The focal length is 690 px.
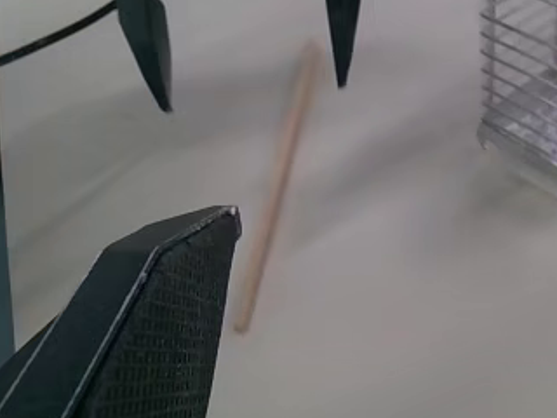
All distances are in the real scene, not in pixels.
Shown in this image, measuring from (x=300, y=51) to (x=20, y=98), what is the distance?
0.19m

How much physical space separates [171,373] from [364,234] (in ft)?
0.84

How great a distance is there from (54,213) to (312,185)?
0.461 feet

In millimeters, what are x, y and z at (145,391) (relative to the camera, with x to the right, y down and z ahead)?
(-13, 18, 71)

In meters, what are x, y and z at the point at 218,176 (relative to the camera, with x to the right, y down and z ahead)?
(-0.031, -0.018, 0.380)

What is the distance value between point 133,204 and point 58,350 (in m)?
0.32

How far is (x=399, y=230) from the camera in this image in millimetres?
325

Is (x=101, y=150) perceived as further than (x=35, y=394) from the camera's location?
Yes

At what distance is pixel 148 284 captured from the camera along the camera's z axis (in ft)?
0.24

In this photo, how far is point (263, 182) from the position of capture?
36.9cm

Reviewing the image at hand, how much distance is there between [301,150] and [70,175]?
134 millimetres

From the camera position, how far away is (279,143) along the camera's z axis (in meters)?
0.39

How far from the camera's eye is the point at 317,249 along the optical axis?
1.071ft

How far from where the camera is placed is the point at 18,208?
398mm

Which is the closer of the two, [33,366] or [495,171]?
[33,366]

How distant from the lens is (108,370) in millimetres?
64

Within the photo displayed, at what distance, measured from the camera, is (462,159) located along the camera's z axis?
0.35 metres

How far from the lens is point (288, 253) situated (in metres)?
0.33

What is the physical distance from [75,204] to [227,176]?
0.08 meters

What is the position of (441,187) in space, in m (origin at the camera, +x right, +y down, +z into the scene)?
(0.083, -0.011, 0.341)
